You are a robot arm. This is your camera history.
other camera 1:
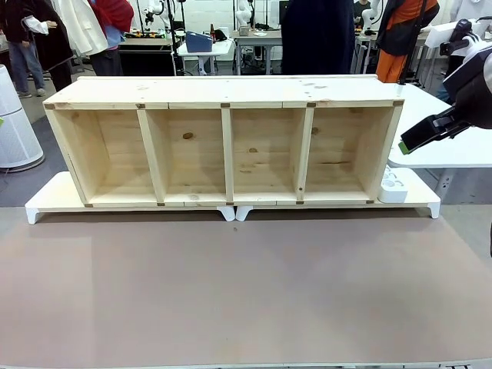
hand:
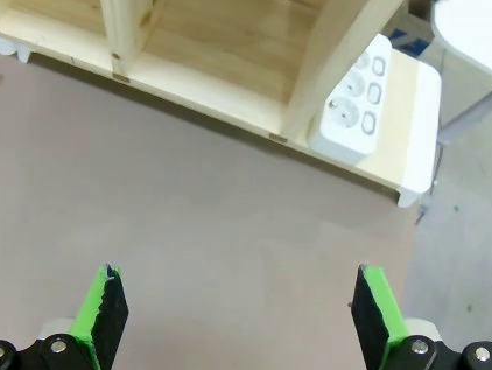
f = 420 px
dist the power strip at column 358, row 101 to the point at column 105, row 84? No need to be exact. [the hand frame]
Roughly 0.31 m.
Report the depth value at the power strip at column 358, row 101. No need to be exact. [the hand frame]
Roughly 0.47 m.
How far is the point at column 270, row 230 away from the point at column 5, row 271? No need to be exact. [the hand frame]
Roughly 0.31 m.
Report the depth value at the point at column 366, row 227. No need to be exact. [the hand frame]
Roughly 0.52 m.
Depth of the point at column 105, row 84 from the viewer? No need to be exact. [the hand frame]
Roughly 0.51 m.
